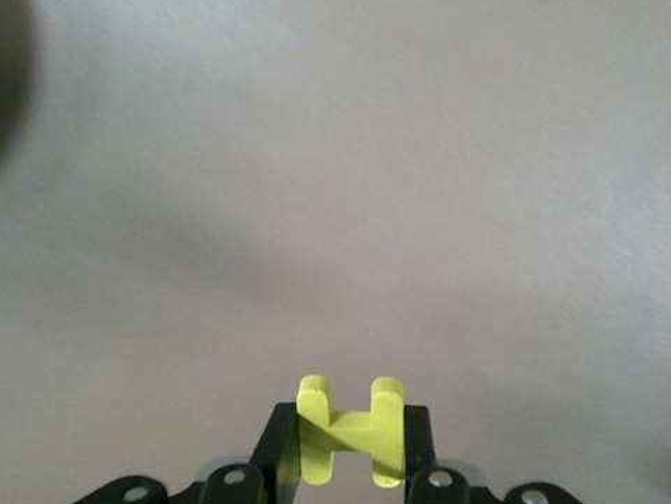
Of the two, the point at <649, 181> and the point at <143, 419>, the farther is the point at <143, 419>.
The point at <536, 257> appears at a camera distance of 282 mm.
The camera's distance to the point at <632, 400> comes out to 288 mm.
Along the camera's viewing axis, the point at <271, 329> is 304 mm out.
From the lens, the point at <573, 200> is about 275 mm away.
